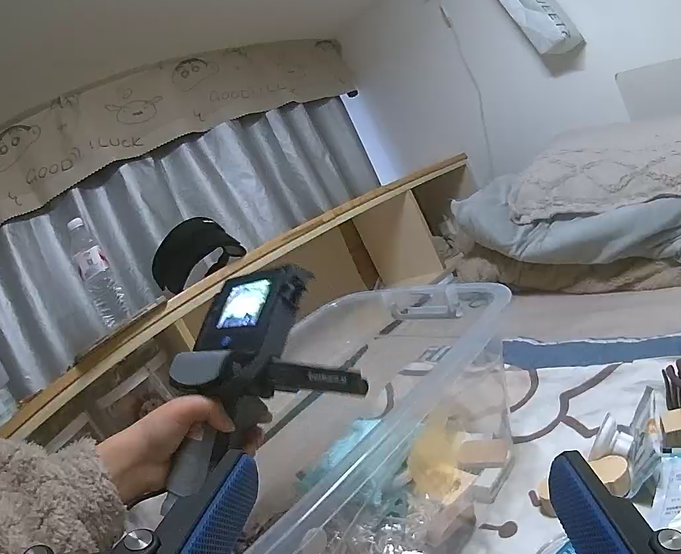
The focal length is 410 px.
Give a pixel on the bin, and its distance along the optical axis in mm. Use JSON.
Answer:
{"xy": [442, 320], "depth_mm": 449}

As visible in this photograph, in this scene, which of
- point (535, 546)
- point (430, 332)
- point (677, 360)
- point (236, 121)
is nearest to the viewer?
point (535, 546)

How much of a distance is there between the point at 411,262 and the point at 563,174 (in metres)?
0.53

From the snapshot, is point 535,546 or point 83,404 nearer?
point 535,546

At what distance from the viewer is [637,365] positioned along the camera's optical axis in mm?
371

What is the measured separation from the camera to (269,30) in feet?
3.69

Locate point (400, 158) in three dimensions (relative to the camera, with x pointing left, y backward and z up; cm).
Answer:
(-20.6, -144.6, 43.8)

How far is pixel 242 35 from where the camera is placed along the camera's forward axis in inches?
42.79

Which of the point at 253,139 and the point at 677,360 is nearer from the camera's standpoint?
the point at 677,360

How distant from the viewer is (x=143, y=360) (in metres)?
0.67

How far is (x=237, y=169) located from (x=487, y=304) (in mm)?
908

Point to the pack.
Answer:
(346, 445)

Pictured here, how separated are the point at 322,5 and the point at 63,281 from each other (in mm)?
1068

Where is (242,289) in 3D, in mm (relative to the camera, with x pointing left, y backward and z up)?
(89, -364, -10)

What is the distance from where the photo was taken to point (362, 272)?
4.148 feet

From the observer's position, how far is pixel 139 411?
69.7 centimetres

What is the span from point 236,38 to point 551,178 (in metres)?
0.99

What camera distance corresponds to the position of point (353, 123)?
4.659 ft

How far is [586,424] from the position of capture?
371 mm
